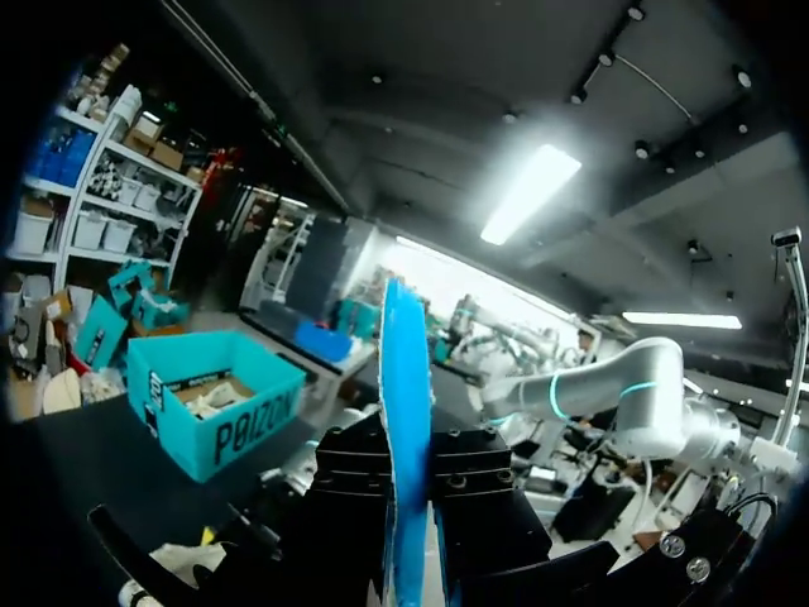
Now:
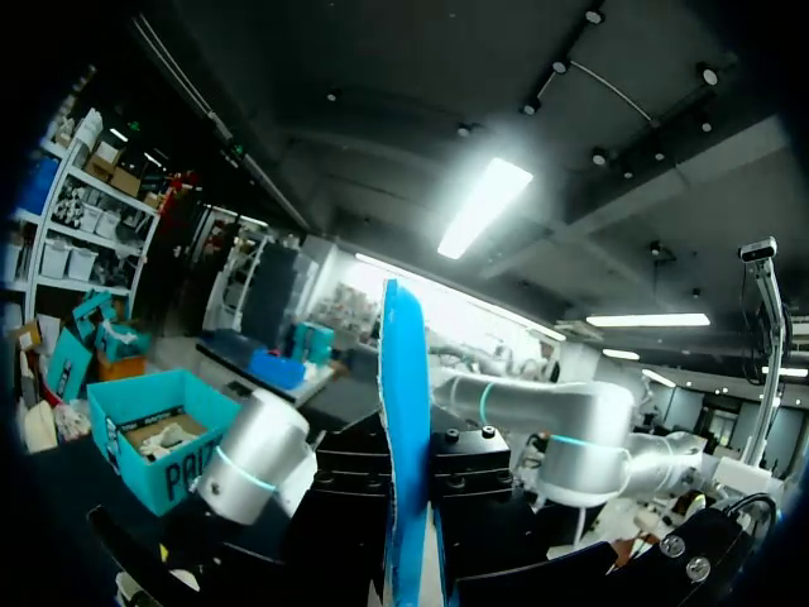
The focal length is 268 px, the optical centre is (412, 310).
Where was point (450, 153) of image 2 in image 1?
[495, 139]
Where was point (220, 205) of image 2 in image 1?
[260, 185]
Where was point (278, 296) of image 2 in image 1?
[326, 270]
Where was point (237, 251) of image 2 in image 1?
[276, 230]
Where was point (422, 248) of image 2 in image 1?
[464, 234]
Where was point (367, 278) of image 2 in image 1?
[406, 262]
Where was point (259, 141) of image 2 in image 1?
[302, 121]
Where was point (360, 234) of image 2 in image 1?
[402, 218]
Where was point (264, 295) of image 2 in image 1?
[311, 269]
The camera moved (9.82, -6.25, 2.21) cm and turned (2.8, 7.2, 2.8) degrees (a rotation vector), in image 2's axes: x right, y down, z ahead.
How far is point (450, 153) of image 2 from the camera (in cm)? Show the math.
Match in image 1: (495, 139)
Lens distortion: too large to triangulate
Estimated depth ≈ 247.9 cm
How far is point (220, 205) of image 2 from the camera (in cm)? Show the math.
Match in image 1: (260, 185)
Lens distortion: too large to triangulate
Estimated depth ≈ 335.0 cm
